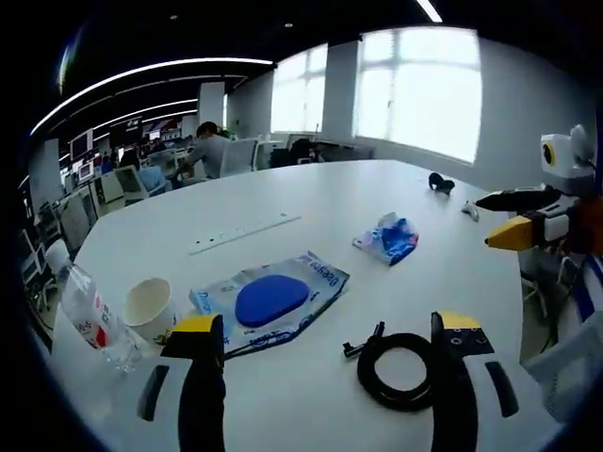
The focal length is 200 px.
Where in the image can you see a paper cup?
[148,306]

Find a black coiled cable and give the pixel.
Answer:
(396, 367)

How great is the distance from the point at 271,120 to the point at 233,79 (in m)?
2.28

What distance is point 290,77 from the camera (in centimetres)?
316.4

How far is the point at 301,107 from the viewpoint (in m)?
3.25

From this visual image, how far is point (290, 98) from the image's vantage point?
3366mm

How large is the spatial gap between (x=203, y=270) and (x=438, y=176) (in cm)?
109.6

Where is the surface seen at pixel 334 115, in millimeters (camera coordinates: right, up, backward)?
(203, 1823, -2725)

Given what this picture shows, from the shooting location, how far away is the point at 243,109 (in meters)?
4.69

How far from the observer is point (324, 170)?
3.384ft

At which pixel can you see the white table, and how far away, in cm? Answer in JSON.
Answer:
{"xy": [311, 193], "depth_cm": 68.7}

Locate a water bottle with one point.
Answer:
(86, 315)

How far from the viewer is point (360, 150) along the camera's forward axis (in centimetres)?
230.6

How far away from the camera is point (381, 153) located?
2.41 metres

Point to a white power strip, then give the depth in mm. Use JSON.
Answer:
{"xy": [246, 232], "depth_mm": 433}

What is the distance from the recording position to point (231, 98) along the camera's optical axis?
5.04m

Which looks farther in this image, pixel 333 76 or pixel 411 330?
pixel 333 76

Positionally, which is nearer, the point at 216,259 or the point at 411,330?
the point at 411,330

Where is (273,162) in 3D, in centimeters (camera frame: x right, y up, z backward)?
(-66.6, 98.6, -264.0)

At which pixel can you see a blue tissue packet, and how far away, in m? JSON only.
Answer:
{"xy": [386, 236], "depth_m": 0.388}

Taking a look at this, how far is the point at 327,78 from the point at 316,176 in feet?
9.07

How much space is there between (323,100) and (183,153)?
236.7 centimetres

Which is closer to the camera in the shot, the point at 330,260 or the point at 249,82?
the point at 330,260
